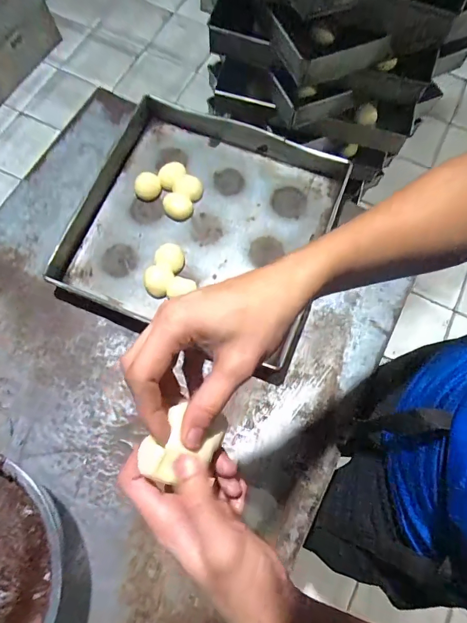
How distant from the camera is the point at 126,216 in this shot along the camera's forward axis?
0.793 meters

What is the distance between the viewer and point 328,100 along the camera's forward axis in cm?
80.6

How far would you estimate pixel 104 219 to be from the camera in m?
0.798

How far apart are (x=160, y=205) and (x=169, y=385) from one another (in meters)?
0.575

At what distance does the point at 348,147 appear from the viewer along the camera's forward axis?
93.1cm

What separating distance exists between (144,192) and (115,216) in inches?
3.13

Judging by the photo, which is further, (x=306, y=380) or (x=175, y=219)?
(x=175, y=219)

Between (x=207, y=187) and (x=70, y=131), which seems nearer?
(x=207, y=187)

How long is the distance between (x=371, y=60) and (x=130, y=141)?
0.512m

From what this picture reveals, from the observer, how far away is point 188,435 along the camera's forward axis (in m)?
0.259

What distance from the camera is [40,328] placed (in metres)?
0.722

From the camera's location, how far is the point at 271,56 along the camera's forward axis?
78.6 centimetres

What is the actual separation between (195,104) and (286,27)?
67.41 inches

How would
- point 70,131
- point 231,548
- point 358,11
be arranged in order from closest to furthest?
point 231,548
point 358,11
point 70,131

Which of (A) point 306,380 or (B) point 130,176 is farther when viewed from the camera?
(B) point 130,176

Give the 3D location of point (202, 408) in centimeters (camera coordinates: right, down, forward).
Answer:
(-2.1, 6.6, 25.9)

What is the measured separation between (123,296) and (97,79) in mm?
2144

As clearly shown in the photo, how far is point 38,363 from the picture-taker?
2.297ft

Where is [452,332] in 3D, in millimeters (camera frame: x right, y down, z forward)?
(905, 88, 1570)

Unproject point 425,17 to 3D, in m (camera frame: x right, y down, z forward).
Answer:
(0.343, -0.526, 0.679)

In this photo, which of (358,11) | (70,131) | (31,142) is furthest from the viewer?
(31,142)

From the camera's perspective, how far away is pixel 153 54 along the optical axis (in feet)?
7.420

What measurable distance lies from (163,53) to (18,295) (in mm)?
2126
